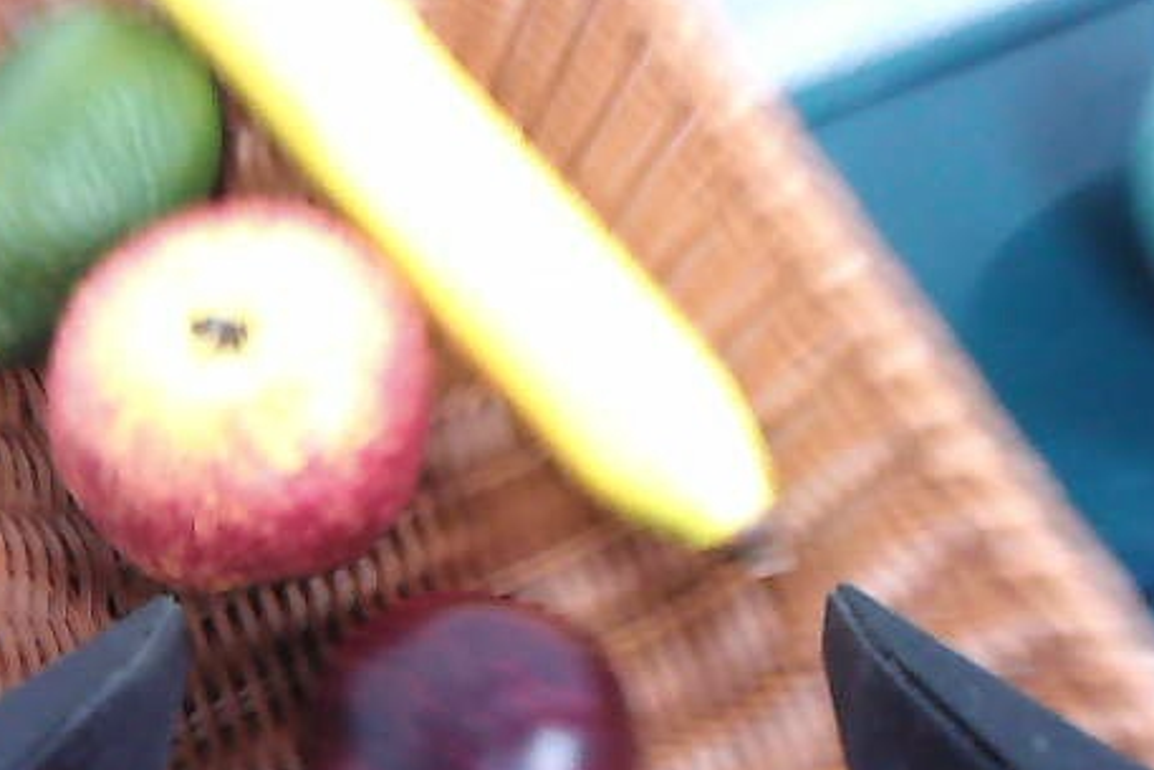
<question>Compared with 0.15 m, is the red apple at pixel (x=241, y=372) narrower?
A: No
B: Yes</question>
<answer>B</answer>
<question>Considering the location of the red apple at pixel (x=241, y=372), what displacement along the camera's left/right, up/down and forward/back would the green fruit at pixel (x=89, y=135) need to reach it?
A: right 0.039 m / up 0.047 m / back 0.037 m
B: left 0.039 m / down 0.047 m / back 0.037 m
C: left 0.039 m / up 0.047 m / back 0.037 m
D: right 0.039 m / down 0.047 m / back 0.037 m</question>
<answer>D</answer>
